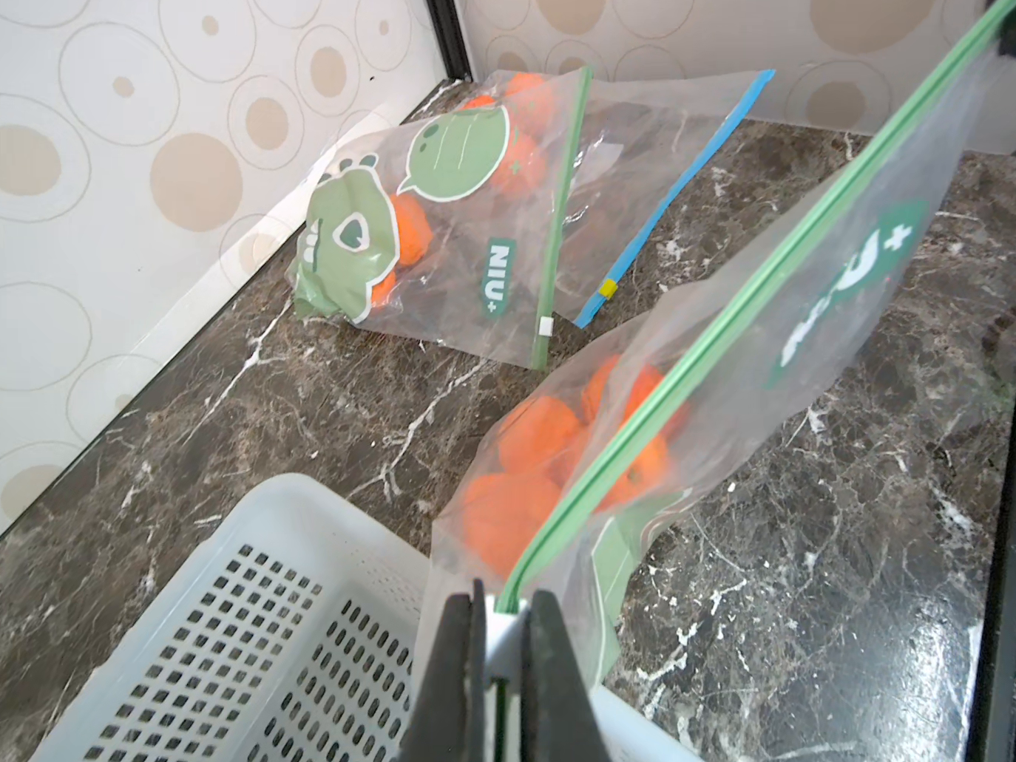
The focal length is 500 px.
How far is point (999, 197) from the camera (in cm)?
43.7
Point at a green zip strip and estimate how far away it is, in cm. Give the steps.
Location: (545, 289)
Edges: (536, 369), (584, 65)
Size in pixels = sqrt((584 - 536)**2 + (369 - 65)**2) = 308 px
Real size ~ 25.8 cm
Depth = focal length * real size / size in pixels = 500 * 25.8 / 308 = 41.9 cm
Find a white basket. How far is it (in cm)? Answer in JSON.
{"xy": [254, 680], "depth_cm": 33.8}
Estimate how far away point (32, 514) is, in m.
0.48
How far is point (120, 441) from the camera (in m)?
0.51
